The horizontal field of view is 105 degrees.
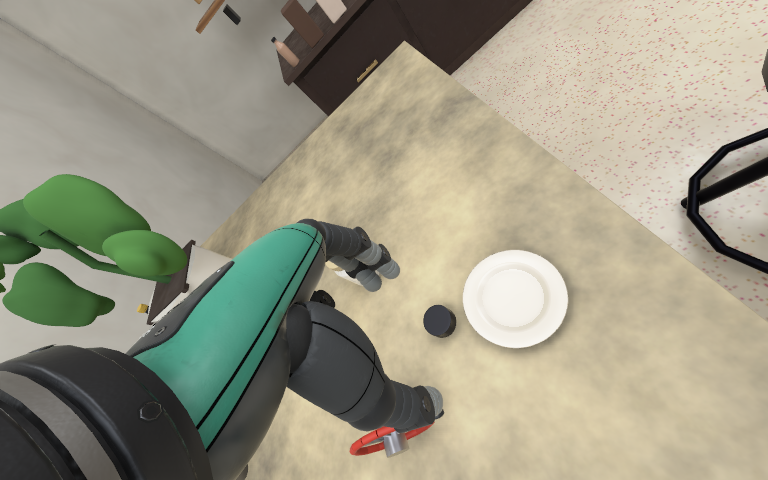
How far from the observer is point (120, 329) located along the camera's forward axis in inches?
58.80

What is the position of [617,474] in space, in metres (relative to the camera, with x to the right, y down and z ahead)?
(0.268, 0.270, 0.340)

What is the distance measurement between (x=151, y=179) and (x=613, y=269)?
2.806 meters

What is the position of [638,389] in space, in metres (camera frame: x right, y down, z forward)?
(0.308, 0.181, 0.358)

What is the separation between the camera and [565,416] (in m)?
0.387

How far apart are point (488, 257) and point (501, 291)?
63mm

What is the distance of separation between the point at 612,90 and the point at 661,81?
17.6cm

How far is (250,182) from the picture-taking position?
3.311m

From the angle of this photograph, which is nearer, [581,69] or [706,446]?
[706,446]

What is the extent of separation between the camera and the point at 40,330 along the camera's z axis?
1.264 m

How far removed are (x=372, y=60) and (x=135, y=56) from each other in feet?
6.599

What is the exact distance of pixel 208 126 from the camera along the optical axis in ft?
9.646

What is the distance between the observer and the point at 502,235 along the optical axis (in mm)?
539

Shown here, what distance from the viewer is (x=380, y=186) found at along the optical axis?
80.0 centimetres

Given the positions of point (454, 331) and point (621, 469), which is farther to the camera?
point (454, 331)

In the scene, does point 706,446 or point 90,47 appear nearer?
point 706,446

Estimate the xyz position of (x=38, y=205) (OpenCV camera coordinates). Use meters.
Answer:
(-0.778, -0.078, 0.667)

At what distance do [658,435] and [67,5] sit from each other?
3.645m

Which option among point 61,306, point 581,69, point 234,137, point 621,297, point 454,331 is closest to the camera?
point 621,297

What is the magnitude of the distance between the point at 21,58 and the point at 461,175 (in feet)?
10.271

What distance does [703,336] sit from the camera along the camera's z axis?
344 millimetres

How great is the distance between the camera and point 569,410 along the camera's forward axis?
387 millimetres

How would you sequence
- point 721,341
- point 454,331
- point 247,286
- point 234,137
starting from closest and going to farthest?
point 247,286 → point 721,341 → point 454,331 → point 234,137
